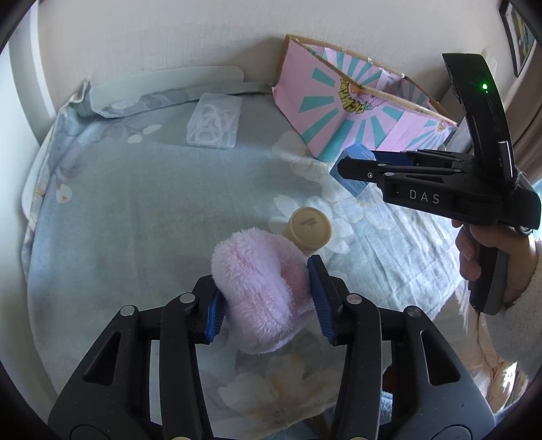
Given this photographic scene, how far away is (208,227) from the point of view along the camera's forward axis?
0.583 ft

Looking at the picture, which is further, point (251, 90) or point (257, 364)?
point (251, 90)

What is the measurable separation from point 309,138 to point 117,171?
0.784 feet

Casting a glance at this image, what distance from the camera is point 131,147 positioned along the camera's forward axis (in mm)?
200

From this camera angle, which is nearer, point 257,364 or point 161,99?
point 257,364

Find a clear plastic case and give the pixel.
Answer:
[213,125]

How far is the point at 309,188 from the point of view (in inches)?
9.19

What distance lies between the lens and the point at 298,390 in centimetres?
12.1

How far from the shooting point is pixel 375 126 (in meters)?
0.216

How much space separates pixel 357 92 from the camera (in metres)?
0.165

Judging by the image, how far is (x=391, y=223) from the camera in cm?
24.2

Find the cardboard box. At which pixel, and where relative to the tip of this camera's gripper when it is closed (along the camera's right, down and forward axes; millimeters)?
[338, 114], offset (75, -149, 68)

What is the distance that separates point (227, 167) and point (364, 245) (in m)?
0.173

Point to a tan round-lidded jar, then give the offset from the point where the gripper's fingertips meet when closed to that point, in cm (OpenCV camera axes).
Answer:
(308, 228), offset (2.8, -2.8, 1.8)

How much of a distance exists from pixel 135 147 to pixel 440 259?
1.457ft

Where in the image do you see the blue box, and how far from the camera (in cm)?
(355, 187), 17.2 cm

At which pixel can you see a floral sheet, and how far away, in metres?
(135,210), 0.165 metres

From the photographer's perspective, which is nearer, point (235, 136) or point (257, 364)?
point (257, 364)

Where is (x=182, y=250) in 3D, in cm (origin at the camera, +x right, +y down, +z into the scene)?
(-7.3, 2.6, 16.0)

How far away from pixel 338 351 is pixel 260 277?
0.387ft

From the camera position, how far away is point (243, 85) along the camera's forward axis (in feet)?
0.941

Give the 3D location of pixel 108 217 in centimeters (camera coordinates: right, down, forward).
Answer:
(-15.3, -0.2, 15.3)

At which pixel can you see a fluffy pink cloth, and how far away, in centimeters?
(261,288), 9.2 centimeters
